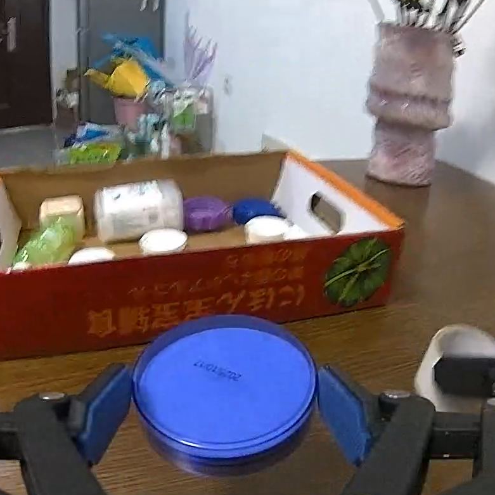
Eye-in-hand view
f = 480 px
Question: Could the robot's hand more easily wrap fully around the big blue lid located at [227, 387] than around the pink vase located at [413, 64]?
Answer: Yes.

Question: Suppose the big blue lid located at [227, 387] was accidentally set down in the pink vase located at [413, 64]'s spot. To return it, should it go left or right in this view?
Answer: Left.

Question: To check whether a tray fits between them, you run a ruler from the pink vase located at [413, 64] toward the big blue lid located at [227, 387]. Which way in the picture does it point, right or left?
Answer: Left.

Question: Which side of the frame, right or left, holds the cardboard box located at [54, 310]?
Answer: Left.

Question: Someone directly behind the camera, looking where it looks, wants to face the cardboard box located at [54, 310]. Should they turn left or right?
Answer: Left.

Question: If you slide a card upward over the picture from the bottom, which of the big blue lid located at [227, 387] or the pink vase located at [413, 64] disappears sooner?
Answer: The big blue lid.

